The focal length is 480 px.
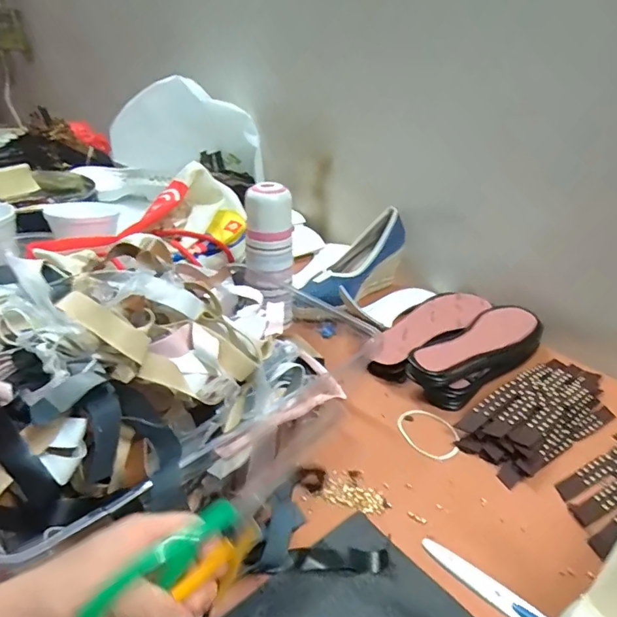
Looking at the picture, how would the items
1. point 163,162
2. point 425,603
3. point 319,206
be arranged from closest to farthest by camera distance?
1. point 425,603
2. point 319,206
3. point 163,162

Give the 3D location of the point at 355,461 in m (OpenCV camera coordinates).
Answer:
(0.049, 0.157, 0.494)

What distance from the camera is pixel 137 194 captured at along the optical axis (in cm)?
107.7

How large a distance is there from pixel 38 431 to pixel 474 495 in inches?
14.97

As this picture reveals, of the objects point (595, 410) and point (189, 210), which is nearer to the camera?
point (595, 410)

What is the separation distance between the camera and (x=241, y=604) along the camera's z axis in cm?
35.7

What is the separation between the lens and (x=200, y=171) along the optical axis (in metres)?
0.751

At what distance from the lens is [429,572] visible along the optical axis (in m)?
0.384

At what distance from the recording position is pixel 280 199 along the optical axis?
61.1cm

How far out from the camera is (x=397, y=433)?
53.2cm

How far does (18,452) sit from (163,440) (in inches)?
3.78

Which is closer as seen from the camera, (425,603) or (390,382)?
(425,603)

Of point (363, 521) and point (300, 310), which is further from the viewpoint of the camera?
point (300, 310)

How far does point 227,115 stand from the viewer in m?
1.006

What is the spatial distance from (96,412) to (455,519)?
0.324 metres

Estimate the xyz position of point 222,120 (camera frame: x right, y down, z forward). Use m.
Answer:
(-0.184, -0.403, 1.029)

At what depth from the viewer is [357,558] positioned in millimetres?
388

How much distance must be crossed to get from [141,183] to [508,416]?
2.971 ft

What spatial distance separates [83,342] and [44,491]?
0.101 m

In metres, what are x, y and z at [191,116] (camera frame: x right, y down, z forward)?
(-0.250, -0.413, 1.029)

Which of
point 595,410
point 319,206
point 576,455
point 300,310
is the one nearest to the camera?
point 576,455

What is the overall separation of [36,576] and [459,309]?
2.014 feet

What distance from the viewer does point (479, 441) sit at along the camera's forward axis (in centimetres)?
51.1
